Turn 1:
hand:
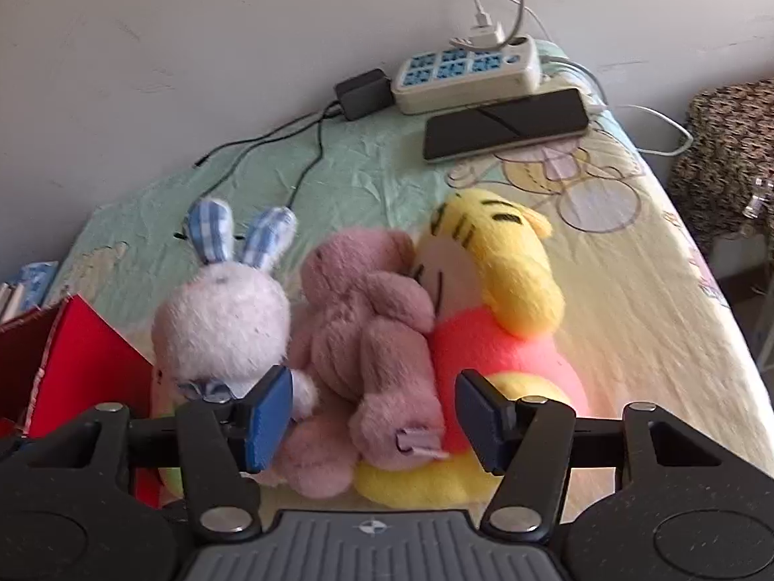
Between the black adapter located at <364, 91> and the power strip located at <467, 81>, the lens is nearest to the power strip.
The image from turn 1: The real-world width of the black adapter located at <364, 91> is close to 7 centimeters.
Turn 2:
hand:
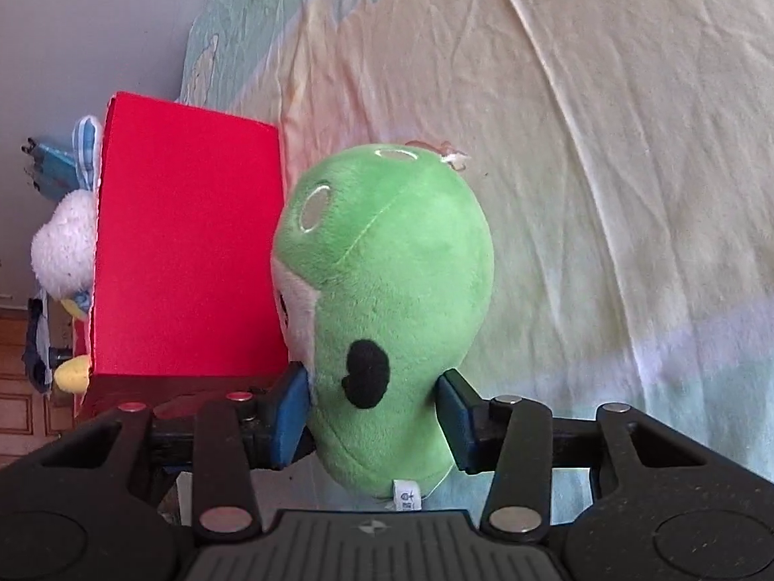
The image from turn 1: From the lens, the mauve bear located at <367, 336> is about 24 centimeters away.
